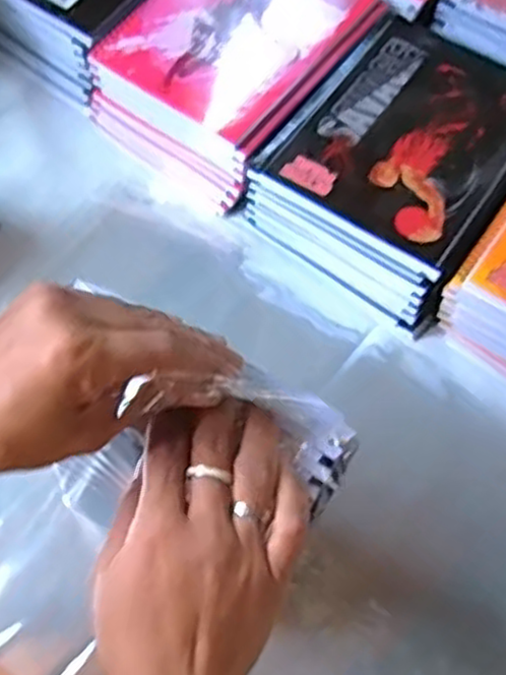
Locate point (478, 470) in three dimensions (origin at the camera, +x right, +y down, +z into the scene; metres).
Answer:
(0.158, 0.096, 0.547)

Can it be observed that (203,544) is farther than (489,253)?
No

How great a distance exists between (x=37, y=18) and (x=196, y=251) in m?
0.24

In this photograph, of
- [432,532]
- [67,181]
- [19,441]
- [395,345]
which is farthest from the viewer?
[67,181]

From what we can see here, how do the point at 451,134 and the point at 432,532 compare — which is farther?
the point at 451,134

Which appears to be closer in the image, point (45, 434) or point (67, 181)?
point (45, 434)

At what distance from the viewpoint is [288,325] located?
0.59m

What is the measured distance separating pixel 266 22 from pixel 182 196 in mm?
155

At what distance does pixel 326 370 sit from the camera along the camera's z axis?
576 millimetres

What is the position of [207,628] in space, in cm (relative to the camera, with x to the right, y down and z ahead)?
(-1.8, 11.5, 28.6)

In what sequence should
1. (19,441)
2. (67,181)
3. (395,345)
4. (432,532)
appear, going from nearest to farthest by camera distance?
(19,441), (432,532), (395,345), (67,181)

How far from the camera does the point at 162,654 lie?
284 millimetres

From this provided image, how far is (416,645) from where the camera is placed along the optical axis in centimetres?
48.7

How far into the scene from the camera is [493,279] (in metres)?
0.54

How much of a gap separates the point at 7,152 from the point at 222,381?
43.8 centimetres

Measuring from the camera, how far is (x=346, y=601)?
0.49 meters

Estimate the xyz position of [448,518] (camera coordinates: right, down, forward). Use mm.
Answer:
(135, 128, 532)

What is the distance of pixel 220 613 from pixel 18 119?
52.5 cm

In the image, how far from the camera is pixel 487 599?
0.51 metres

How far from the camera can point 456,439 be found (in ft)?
1.83

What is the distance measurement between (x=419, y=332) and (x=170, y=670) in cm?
36.7

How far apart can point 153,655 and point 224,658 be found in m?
0.03

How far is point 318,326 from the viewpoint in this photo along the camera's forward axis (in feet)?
1.92
